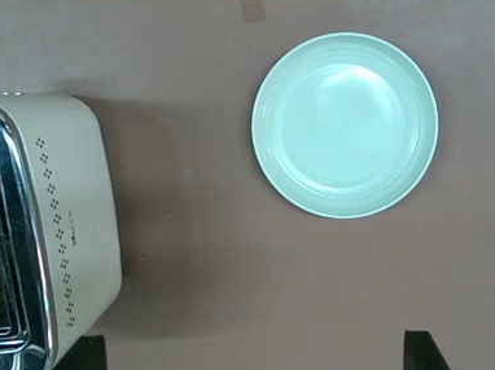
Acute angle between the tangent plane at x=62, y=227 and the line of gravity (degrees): 2
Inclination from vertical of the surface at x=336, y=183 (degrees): 87
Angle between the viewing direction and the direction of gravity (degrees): 11
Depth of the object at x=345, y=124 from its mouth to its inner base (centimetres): 1.3
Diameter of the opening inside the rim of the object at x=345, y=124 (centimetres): 18.7
